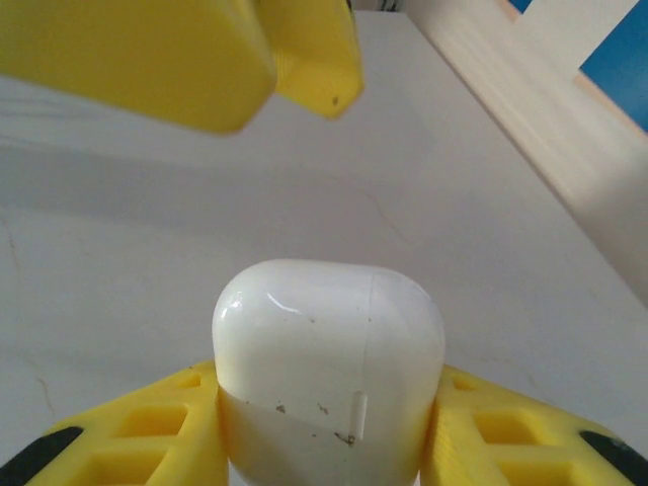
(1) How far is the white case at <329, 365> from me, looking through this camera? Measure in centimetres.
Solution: 6.8 centimeters
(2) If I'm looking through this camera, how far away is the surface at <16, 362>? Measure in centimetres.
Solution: 29.0 centimeters
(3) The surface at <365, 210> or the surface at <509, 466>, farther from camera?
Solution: The surface at <365, 210>
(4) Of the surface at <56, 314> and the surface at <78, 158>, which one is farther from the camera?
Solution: The surface at <78, 158>
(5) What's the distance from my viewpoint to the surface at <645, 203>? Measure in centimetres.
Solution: 49.5 centimeters
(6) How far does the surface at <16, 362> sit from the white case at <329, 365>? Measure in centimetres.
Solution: 32.4 centimeters
